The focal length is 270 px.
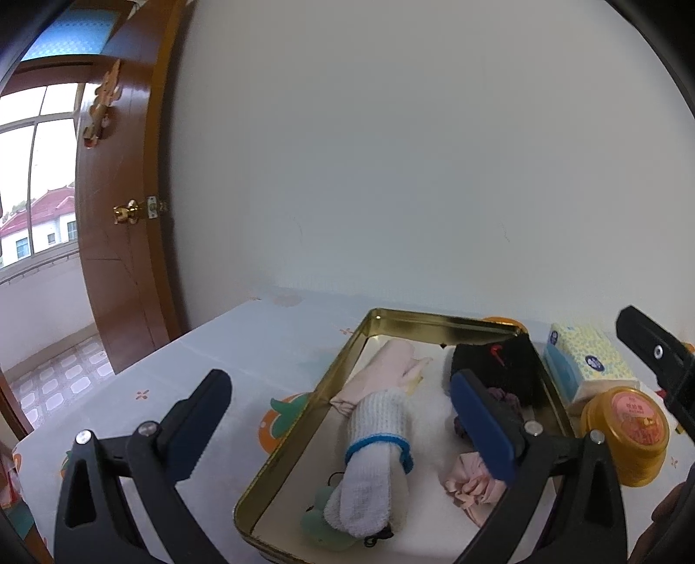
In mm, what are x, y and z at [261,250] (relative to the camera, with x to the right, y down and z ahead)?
(-171, -105, 561)

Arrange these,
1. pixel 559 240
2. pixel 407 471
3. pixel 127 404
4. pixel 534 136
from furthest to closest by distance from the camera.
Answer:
pixel 559 240, pixel 534 136, pixel 127 404, pixel 407 471

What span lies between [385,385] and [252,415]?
0.123 meters

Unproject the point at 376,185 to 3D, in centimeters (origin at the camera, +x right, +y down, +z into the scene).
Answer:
(6.3, -19.2, 42.1)

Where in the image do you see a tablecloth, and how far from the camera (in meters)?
(226, 346), 0.333 meters

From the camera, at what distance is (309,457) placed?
0.168m

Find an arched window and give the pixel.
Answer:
(35, 172)

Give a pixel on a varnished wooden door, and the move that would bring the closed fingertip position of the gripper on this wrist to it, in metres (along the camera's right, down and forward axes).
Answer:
(125, 243), offset (-0.598, -0.186, 0.425)

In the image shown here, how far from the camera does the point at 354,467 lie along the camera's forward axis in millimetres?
133

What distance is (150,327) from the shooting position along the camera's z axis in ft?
2.073

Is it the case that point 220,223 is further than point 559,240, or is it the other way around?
point 220,223

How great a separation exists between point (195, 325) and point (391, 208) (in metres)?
0.690

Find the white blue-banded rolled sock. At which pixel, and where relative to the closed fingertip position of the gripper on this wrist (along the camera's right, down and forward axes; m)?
(374, 460), offset (0.020, 0.060, 0.003)

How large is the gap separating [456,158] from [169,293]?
28.00 inches

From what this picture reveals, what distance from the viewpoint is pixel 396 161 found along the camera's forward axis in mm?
392

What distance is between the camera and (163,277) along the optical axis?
1.883ft

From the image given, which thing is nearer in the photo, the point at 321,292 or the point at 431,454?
the point at 431,454

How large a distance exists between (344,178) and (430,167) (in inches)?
5.97

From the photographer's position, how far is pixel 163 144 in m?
0.577

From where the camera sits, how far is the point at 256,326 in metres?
0.391

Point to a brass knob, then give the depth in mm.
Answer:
(127, 213), 476 mm

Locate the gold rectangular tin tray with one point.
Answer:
(303, 406)

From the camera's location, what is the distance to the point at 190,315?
759 mm
